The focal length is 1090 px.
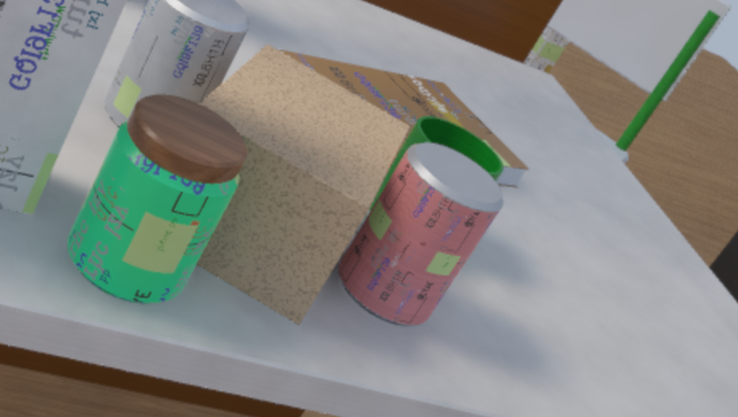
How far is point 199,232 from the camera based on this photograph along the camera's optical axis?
62.0cm

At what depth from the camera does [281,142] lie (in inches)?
26.64

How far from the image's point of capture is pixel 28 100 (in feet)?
1.99

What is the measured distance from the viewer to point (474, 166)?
30.09 inches

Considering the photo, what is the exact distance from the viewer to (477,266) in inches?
35.47

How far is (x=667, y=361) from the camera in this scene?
93.0cm

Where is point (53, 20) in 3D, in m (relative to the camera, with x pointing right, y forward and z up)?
(-0.171, 0.583, 0.102)

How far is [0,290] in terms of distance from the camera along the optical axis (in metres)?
0.59

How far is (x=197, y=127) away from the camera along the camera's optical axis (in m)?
0.62

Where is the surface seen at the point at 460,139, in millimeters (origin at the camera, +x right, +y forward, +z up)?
(75, 904, 57)

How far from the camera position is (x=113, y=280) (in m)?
0.62

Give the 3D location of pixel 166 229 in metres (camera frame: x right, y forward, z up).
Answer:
(-0.113, 0.606, -0.012)
